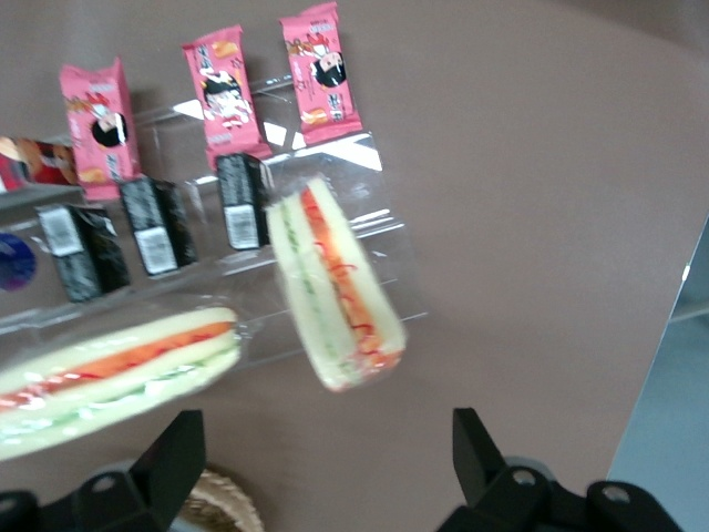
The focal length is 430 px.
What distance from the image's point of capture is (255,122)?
391 mm

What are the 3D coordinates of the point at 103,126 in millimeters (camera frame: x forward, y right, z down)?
(382, -231, -126)

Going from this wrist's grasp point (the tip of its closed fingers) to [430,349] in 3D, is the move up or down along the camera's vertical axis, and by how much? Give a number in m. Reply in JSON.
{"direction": "down", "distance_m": 0.043}

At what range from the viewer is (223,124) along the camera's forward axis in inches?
15.29

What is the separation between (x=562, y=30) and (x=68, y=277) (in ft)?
1.765

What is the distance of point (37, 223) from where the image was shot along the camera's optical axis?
16.89 inches

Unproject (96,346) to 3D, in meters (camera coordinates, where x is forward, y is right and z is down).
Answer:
(0.253, -0.157, 0.048)

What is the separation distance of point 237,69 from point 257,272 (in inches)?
7.95

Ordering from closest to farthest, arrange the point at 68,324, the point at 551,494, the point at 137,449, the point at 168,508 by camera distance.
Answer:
1. the point at 551,494
2. the point at 168,508
3. the point at 68,324
4. the point at 137,449

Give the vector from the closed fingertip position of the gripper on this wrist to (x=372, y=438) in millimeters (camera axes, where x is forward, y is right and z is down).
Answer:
(345, 25, 148)

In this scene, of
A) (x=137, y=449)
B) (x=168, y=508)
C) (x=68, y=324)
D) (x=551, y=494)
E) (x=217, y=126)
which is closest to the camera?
(x=551, y=494)

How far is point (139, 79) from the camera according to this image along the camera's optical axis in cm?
44.1

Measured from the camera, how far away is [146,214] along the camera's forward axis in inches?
12.46

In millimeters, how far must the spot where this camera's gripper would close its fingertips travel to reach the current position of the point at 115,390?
170

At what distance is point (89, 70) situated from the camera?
17.19 inches

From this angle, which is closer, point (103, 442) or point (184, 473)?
point (184, 473)

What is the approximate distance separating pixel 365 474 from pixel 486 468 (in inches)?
17.56

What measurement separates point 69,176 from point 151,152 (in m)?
0.083

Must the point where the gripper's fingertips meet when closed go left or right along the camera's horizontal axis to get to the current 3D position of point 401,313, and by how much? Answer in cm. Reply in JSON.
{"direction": "right", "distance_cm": 5.8}

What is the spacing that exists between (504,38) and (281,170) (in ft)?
0.926

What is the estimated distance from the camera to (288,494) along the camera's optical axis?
0.500 metres

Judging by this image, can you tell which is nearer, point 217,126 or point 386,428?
point 217,126

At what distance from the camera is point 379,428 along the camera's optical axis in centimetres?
49.9

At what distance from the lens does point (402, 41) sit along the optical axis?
0.455 metres

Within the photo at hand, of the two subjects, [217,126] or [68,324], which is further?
[68,324]

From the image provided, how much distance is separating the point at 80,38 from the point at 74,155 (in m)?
0.144

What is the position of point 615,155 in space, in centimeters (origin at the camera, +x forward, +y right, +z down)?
(48.4, 29.3, -12.7)
